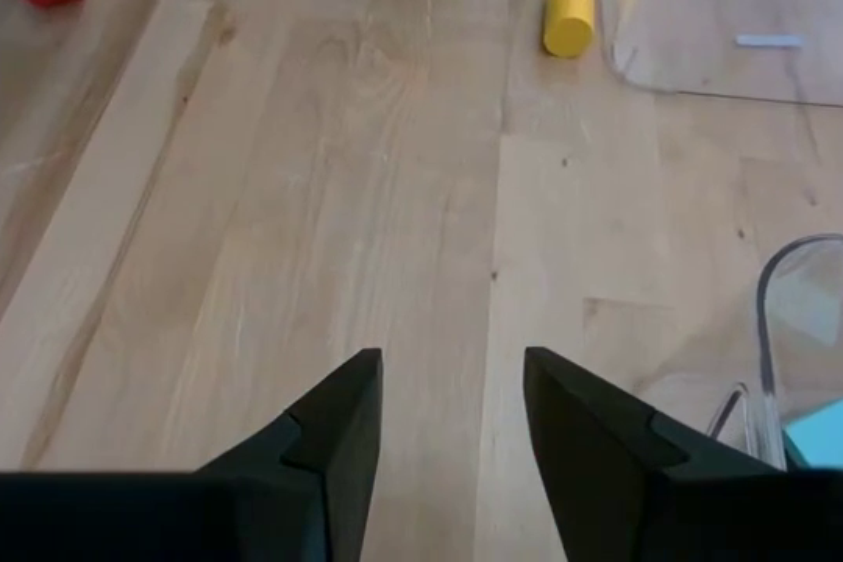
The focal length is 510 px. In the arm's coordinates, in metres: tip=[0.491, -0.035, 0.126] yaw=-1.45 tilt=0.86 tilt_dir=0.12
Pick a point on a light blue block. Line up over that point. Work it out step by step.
Light blue block: pixel (832, 437)
Spot straight below the gripper: (429, 466)
Offset right in the picture ≈ 0.165 m
Offset up in the picture ≈ 0.007 m
Picture right, in the arm's axes = (cos(yaw), sin(yaw)) = (cos(-1.45), sin(-1.45)) = (0.121, -0.993)
Picture up, in the arm's axes = (-sin(yaw), cos(yaw)) = (0.993, 0.121)
Move = offset right · picture right + offset up · picture up = 0.165 · (0.121, -0.993) + 0.007 · (0.993, 0.121) = (0.027, -0.163) m
Goal = tip + move = (0.491, -0.035) + (0.027, -0.163) = (0.518, -0.198) m
Distance to move = √(0.027² + (-0.163)²) = 0.165 m
Already lined up (within 0.02 m)? 0.165 ≥ 0.02, so no
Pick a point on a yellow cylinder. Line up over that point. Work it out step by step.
Yellow cylinder: pixel (569, 39)
Spot straight below the gripper: (429, 466)
Offset right in the picture ≈ 0.092 m
Offset up in the picture ≈ 0.248 m
Picture right, in the arm's axes = (cos(yaw), sin(yaw)) = (cos(-1.45), sin(-1.45)) = (0.121, -0.993)
Picture up, in the arm's axes = (-sin(yaw), cos(yaw)) = (0.993, 0.121)
Move = offset right · picture right + offset up · picture up = 0.092 · (0.121, -0.993) + 0.248 · (0.993, 0.121) = (0.257, -0.061) m
Goal = tip + move = (0.491, -0.035) + (0.257, -0.061) = (0.748, -0.096) m
Distance to move = √(0.257² + (-0.061)²) = 0.264 m
Already lined up (within 0.02 m)? 0.264 ≥ 0.02, so no
